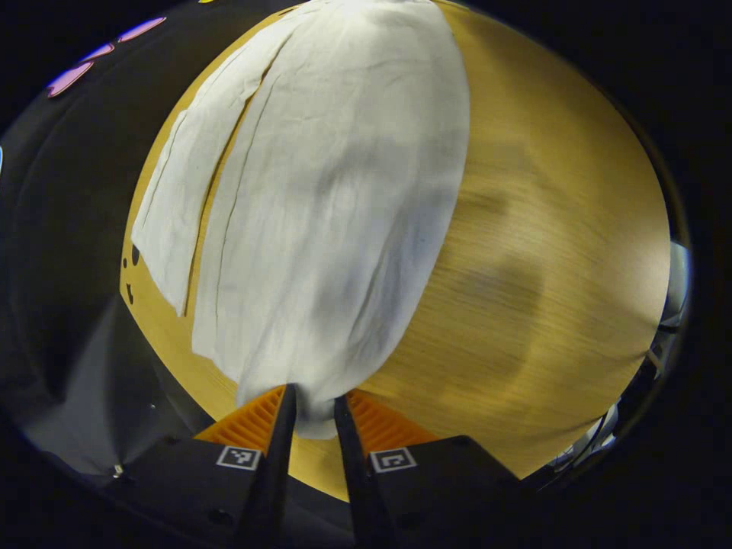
Operator: Guess how far the thinner-looking leg seen at (x=178, y=207) is from the lens. Reply in plain English.
Robot: From the viewpoint of this photo, the thinner-looking leg seen at (x=178, y=207) is 0.217 m away.
Operator: What is the depth value of pixel (x=477, y=393)? Reply in plain English.
Robot: Looking through the camera, pixel (x=477, y=393) is about 0.103 m away.
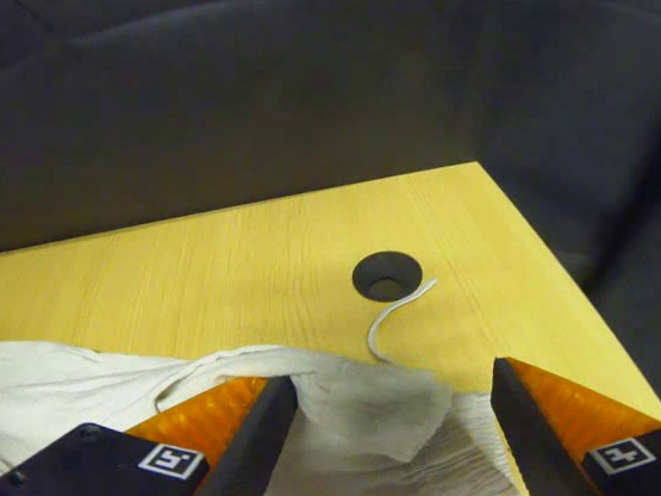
Operator: Guess how far the white drawstring seen at (x=374, y=328) is from the lens. Reply in plain English.
Robot: From the viewpoint of this photo, the white drawstring seen at (x=374, y=328) is 0.245 m away.
Operator: What is the depth value of pixel (x=179, y=295)? Reply in plain English.
Robot: Looking through the camera, pixel (x=179, y=295) is about 0.288 m away.
